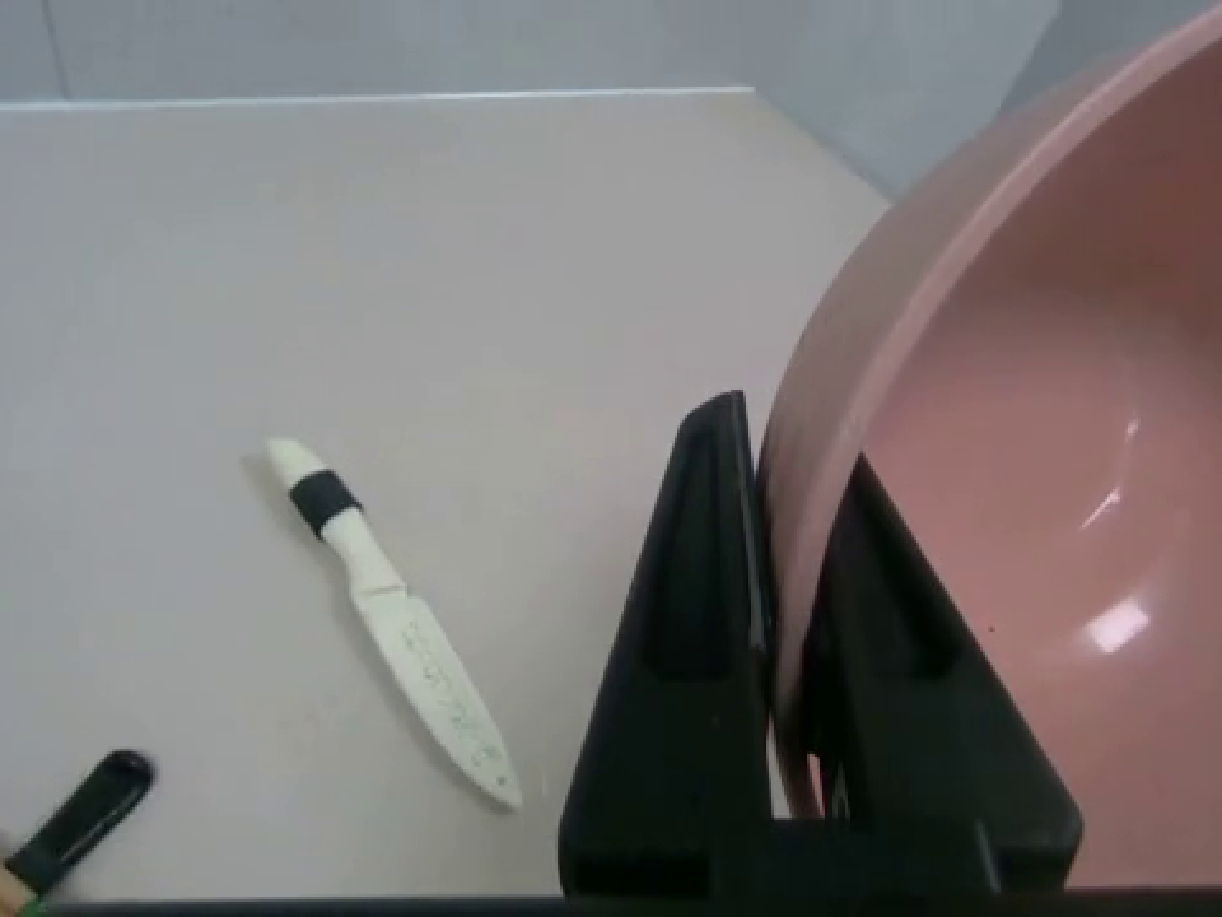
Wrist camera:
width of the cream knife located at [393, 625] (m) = 0.02
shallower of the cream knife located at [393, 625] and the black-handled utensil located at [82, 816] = black-handled utensil
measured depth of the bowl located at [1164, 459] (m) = 0.16
